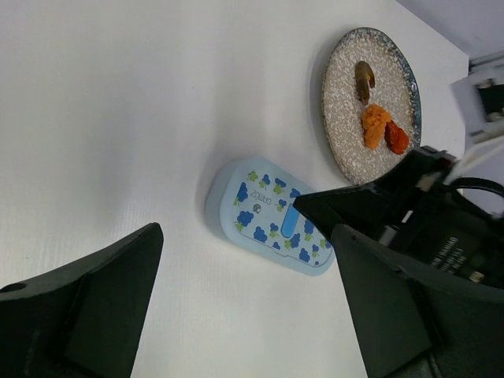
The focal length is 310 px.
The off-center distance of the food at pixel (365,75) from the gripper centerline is 0.179 m to the right.
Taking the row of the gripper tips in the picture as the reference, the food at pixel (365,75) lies above it.
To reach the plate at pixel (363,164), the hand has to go right.
